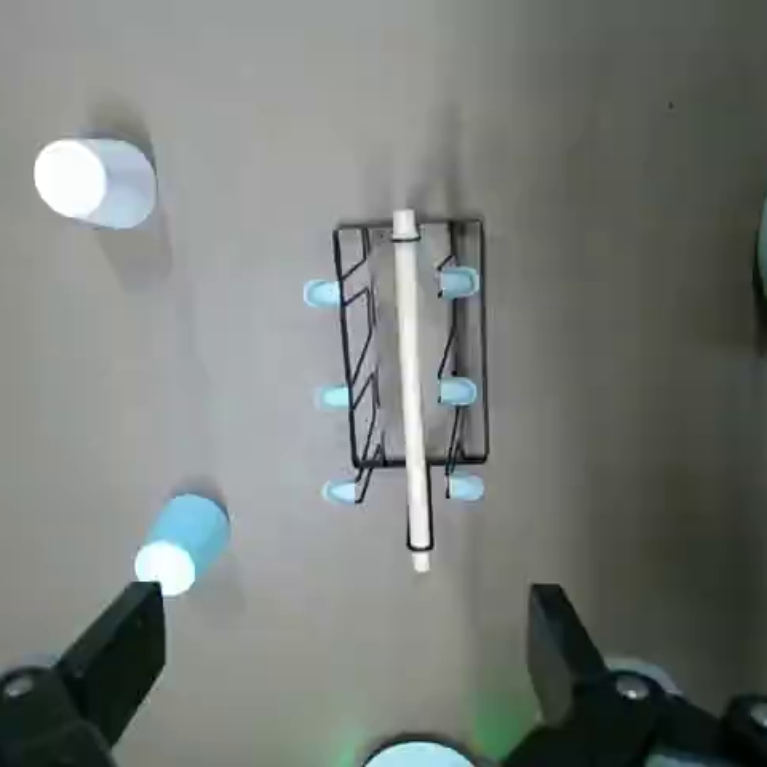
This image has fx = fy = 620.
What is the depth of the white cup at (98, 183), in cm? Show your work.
Actual span ≈ 9.8 cm
Opposite edges: (35, 183), (155, 183)
Span in the image = 155 − 35 = 120 px
Depth = focal length × actual span / span in the image = 620 × 9.8 / 120 = 50.6 cm
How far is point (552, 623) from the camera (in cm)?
11.9
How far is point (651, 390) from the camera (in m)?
0.58
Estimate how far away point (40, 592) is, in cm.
66.5
